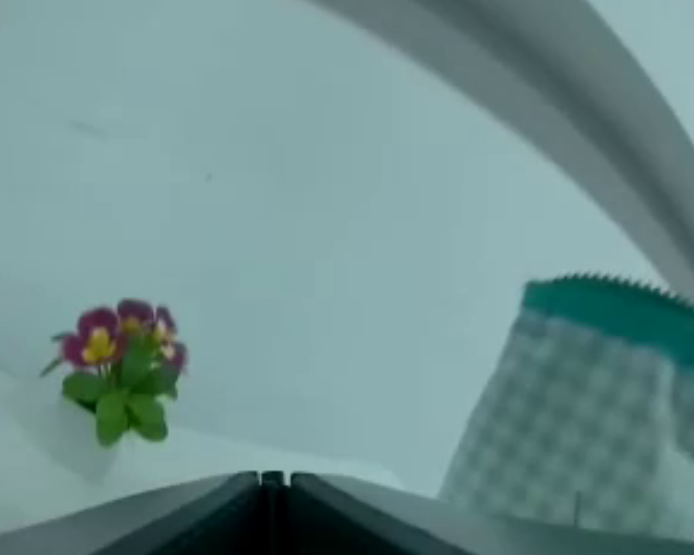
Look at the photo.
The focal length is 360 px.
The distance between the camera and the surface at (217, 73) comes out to 16.8 in.
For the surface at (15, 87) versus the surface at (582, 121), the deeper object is the surface at (582, 121).
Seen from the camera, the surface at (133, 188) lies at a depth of 16.2 in.
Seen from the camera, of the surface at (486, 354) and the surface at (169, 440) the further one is the surface at (486, 354).
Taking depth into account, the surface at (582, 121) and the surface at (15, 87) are 37.7 in apart.
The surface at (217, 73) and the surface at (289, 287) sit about 12.2 in from each other.
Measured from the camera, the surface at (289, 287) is 19.8 in away.
